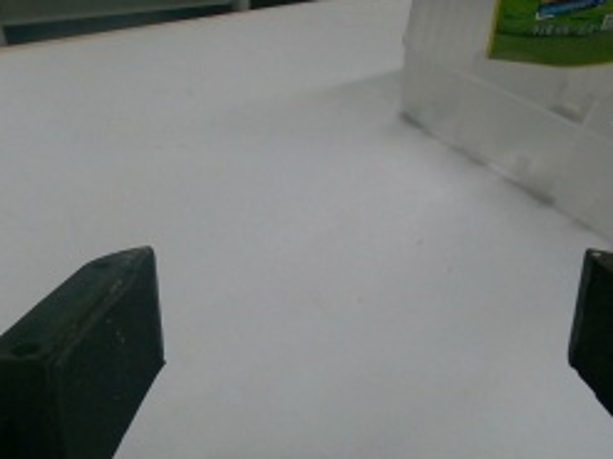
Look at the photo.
Query: Could you tell me how far apart the point at (505, 447) and the point at (212, 398) really are?
A. 16 cm B. 11 cm C. 7 cm D. 5 cm
Result: B.
Query: Tell me by how much the point at (510, 80) is farther from the camera than the point at (505, 447).
A. 6 cm B. 18 cm C. 11 cm D. 4 cm
Result: B.
Query: What's the range from the camera to the point at (428, 112)?
A. 36 cm B. 71 cm
Result: A.
Query: Which is the closer of the two, the point at (127, 53) or the point at (212, 398)?
A. the point at (127, 53) B. the point at (212, 398)
Result: B.
Query: Camera-to-point at (601, 274) range?
A. 9 cm B. 5 cm C. 3 cm D. 15 cm
Result: A.
